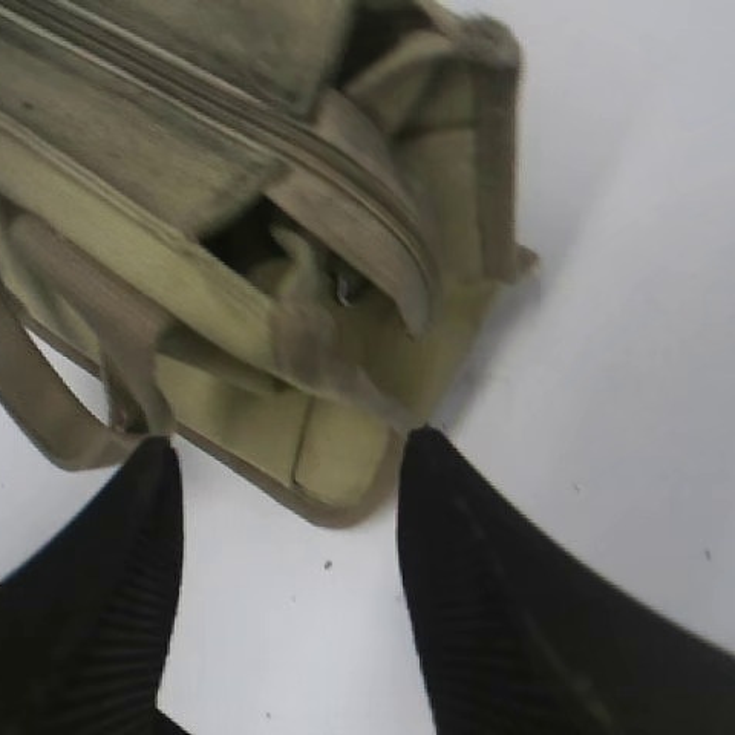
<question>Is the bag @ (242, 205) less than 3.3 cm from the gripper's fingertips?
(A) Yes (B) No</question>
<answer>B</answer>
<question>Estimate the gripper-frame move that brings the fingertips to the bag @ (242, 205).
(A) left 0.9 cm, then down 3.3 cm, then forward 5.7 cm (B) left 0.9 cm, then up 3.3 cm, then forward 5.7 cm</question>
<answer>B</answer>
